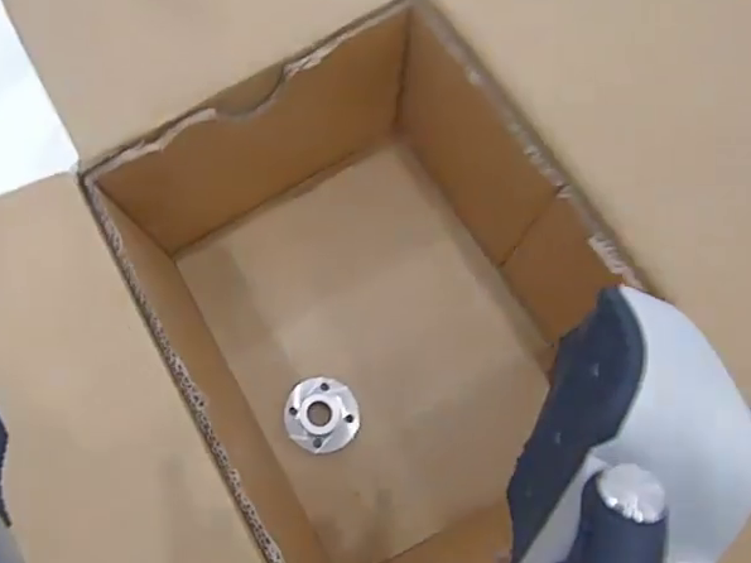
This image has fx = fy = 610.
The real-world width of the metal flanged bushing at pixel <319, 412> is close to 5.6 cm.
